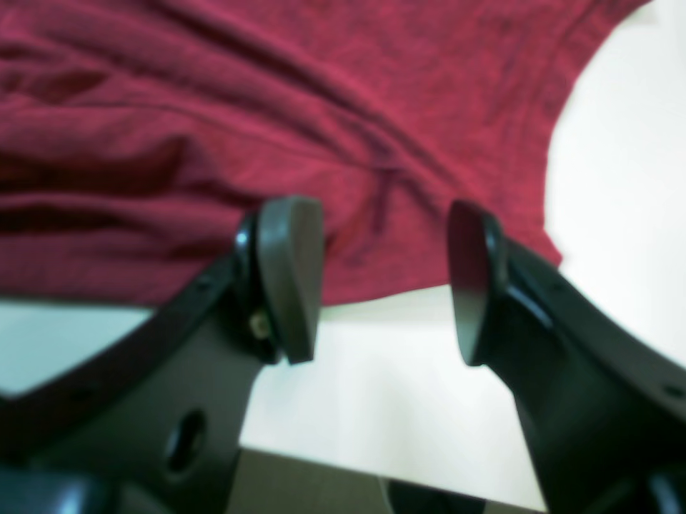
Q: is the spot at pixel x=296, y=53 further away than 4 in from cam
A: yes
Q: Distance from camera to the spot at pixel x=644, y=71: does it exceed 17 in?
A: no
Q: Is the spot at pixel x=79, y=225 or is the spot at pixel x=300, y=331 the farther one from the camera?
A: the spot at pixel x=79, y=225
